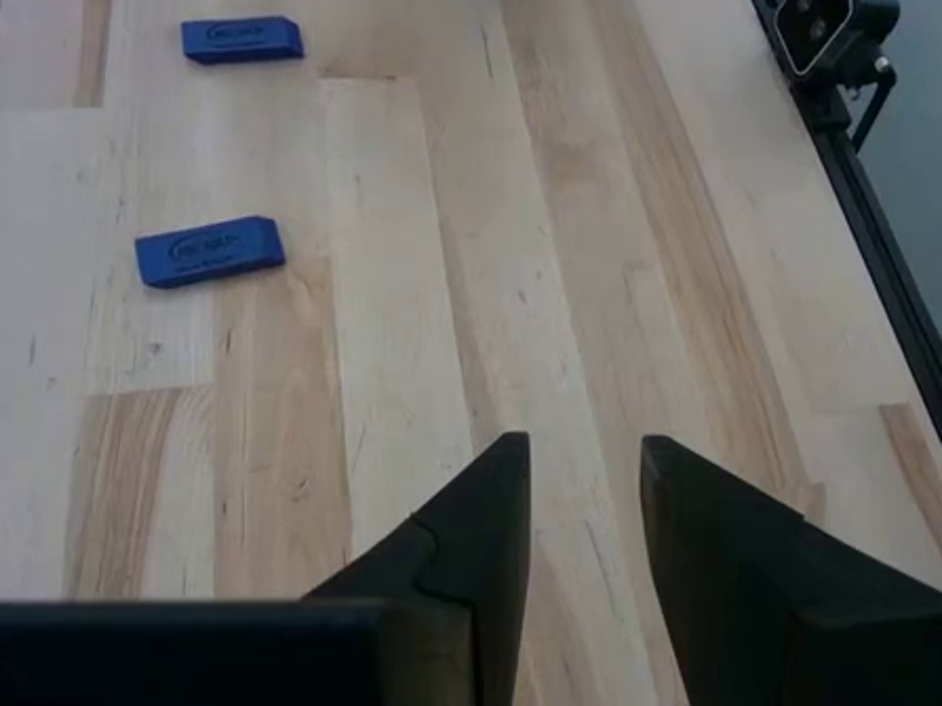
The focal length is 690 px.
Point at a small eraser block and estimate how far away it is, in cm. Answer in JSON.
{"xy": [211, 251], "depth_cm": 24.9}
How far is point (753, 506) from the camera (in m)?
0.078
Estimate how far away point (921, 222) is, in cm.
129.3
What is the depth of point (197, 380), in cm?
23.4
